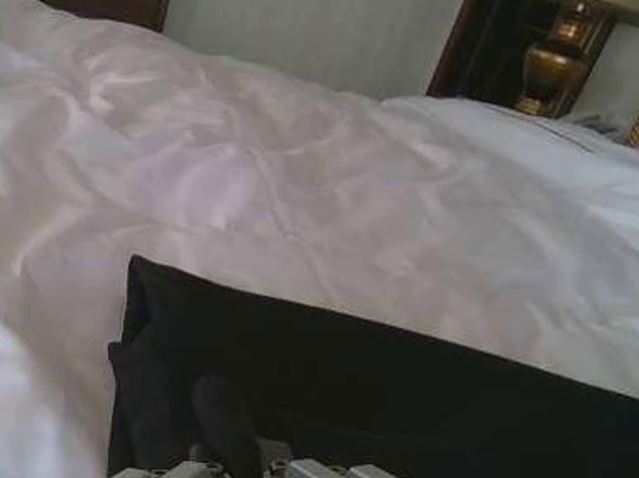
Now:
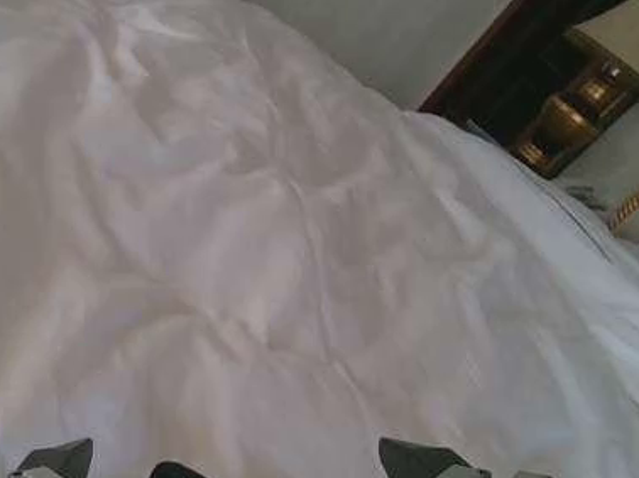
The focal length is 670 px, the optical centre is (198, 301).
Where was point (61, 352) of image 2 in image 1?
[62, 235]
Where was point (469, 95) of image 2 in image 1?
[465, 78]
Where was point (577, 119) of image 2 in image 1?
[560, 60]
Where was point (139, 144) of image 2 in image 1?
[111, 143]
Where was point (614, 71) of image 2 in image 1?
[578, 7]
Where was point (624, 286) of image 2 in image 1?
[609, 167]
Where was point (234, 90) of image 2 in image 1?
[192, 104]
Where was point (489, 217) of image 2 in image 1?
[462, 148]
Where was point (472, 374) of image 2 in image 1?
[431, 238]
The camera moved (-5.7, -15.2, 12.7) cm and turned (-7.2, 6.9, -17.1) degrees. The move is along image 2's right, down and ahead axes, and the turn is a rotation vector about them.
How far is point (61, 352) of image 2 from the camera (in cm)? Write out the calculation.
Match in image 1: (62, 235)
Lens distortion: small
With the camera's turn undone = (62, 235) rotated by (7.2, -6.9, 17.1) degrees = (12, 94)
Shift in y = 94 − 352 = -258 px
Pixels from centre = 94 − 301 = -207 px
Depth = (focal length × move down − pixels from centre × move ahead) ÷ shift = (670 × (-15.2) − (-207) × 12.7) ÷ (-258) = (-10184 − (-2628.9)) ÷ (-258) = -7555.1 ÷ (-258) = 29.3 cm
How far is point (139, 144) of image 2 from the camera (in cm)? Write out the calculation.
Match in image 1: (111, 143)
Lens distortion: small
With the camera's turn undone = (111, 143) rotated by (7.2, -6.9, 17.1) degrees = (90, 16)
Shift in y = 16 − 144 = -128 px
Pixels from centre = 16 − 301 = -285 px
Depth = (focal length × move down − pixels from centre × move ahead) ÷ shift = (670 × (-15.2) − (-285) × 12.7) ÷ (-128) = (-10184 − (-3619.5)) ÷ (-128) = -6564.5 ÷ (-128) = 51.3 cm
